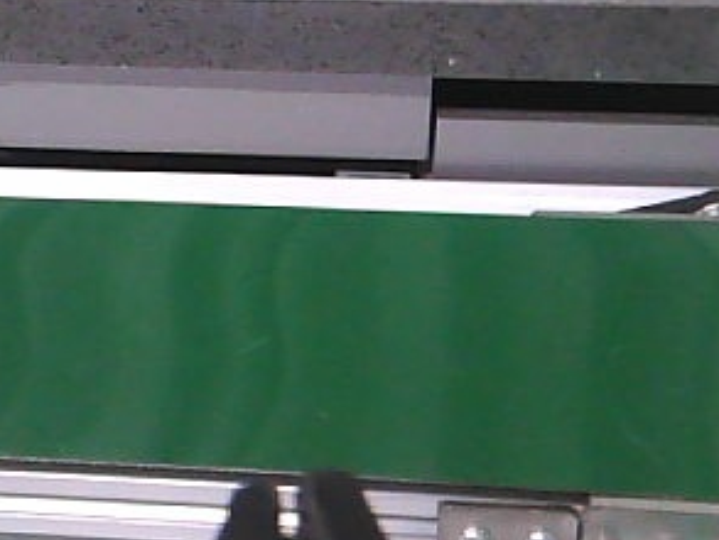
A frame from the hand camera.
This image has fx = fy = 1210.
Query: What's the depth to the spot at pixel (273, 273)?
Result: About 38.7 cm.
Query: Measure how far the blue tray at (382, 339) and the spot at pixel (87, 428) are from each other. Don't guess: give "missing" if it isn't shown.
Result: missing
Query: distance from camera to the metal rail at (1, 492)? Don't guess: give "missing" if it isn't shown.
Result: About 30.5 cm.
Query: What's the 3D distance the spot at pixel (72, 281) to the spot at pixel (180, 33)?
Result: About 22.8 cm.
